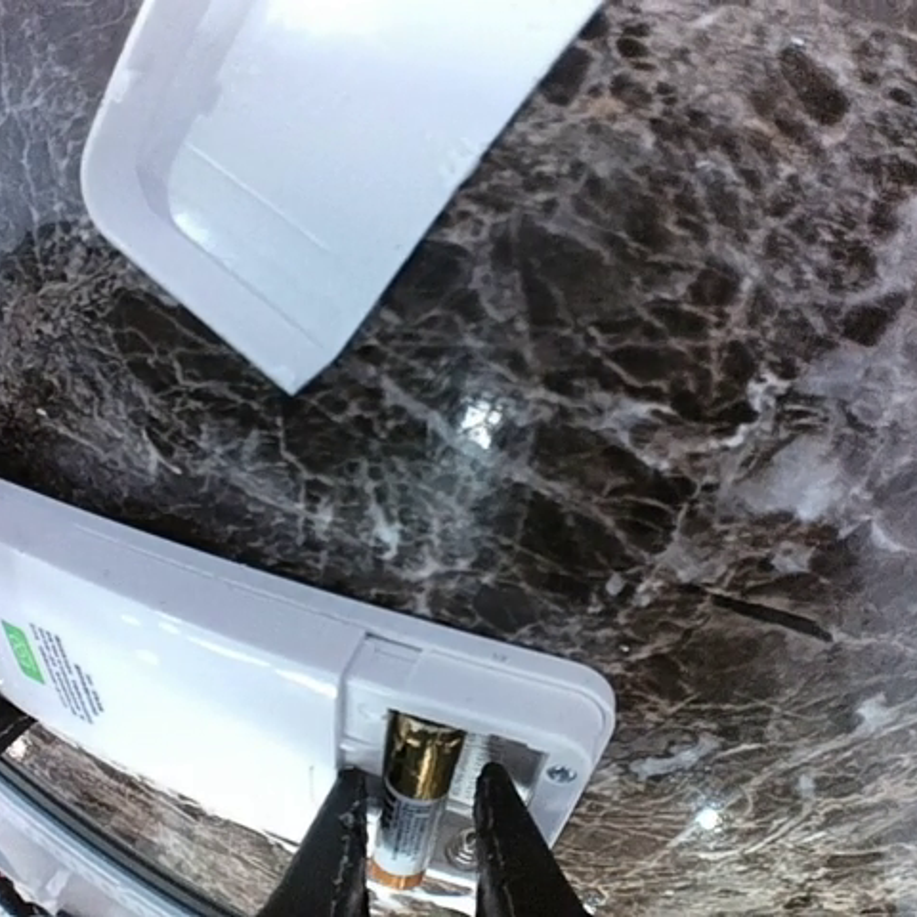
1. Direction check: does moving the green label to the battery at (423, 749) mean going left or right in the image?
Right
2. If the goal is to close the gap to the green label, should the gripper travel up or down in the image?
Up
